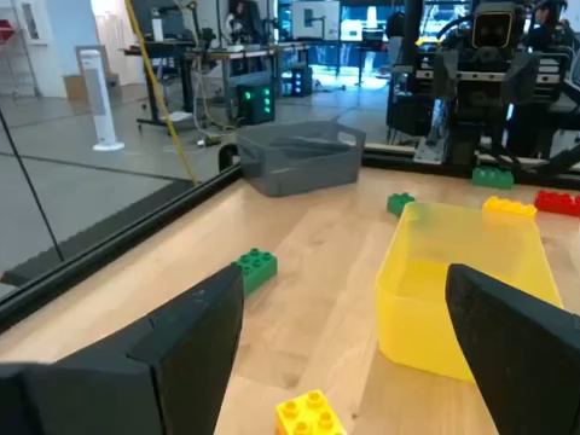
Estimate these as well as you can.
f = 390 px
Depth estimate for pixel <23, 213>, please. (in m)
That's 2.587 m.
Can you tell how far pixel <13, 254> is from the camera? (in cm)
I'd say 212.4 cm.
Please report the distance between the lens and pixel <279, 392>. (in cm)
I'd estimate 27.4 cm.
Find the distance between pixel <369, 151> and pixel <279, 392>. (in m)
Around 0.584 m.
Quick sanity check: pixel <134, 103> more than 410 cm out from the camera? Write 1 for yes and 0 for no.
1
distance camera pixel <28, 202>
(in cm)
Approximately 275.0 cm.
